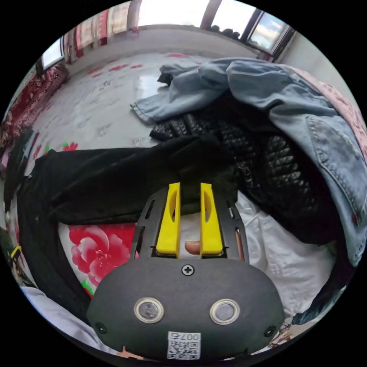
What is the depth value of the surface at 178,99?
Answer:
roughly 11.7 in
Quick one: depth of the surface at 123,218?
Answer:
roughly 8.8 in
The surface at 103,197 closer than 5 in to the lens? True or false?
Answer:
false
